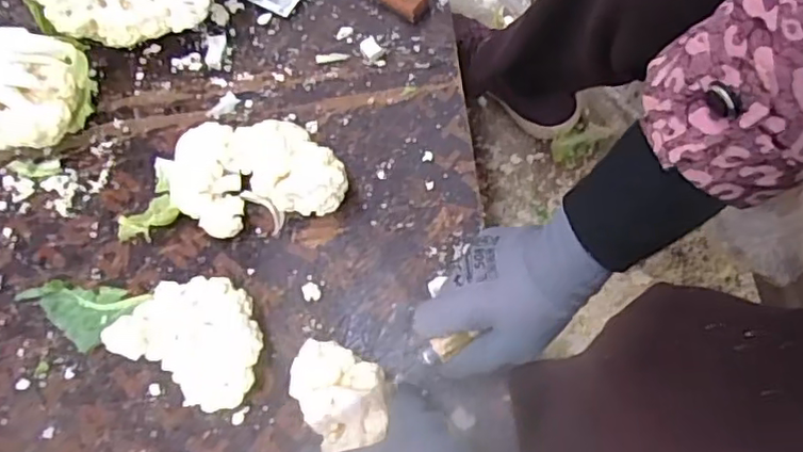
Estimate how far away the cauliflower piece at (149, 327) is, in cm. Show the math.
Edge pixels: (27, 289), (243, 402)
True size: about 19.6 cm
Size in pixels = sqrt((243 - 27)^2 + (402 - 289)^2) = 244 px
Focal length: about 650 px
Distance from the camera = focal length * true size / size in pixels = 650 * 19.6 / 244 = 52.2 cm
